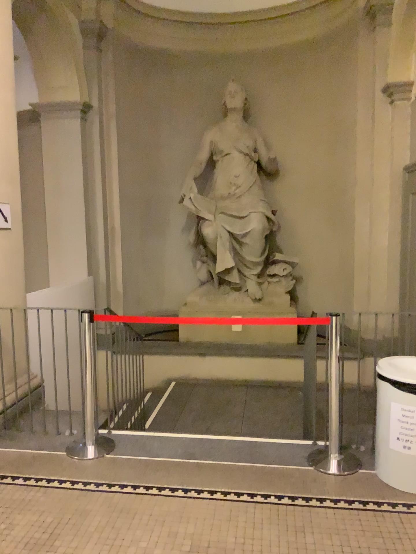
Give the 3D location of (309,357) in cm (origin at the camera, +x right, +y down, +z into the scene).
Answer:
(76, 64, 340)

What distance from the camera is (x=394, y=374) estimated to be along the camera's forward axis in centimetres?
274

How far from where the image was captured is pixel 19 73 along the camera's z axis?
4156 millimetres

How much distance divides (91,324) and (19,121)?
2.06m

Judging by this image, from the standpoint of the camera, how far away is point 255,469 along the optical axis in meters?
3.01

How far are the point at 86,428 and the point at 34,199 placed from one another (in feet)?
7.29

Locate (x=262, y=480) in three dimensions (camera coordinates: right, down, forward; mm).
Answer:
(346, 1317, 2885)

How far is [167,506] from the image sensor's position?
2.61 meters

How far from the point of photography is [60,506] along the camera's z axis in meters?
2.64

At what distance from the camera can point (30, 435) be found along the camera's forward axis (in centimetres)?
348

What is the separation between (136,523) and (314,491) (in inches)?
41.3

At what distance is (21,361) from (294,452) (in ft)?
7.80

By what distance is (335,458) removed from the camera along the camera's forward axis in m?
3.05

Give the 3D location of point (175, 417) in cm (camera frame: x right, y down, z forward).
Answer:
(-34, 157, 491)

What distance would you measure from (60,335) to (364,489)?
92.9 inches

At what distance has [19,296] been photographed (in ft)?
13.3

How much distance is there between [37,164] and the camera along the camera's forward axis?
14.5 ft
